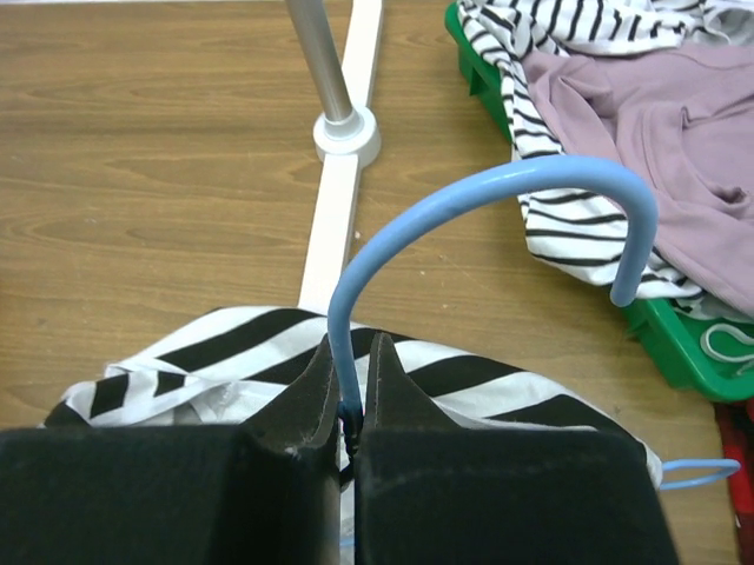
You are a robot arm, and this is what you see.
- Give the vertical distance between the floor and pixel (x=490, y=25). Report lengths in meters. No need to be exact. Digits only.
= 0.08
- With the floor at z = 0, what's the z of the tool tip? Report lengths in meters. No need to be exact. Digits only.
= 0.20
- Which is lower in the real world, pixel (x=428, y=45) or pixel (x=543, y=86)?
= pixel (x=428, y=45)
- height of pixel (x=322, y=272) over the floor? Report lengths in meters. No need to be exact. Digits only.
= 0.02
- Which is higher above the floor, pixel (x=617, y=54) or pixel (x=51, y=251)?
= pixel (x=617, y=54)
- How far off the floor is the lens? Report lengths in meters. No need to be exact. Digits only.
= 0.34
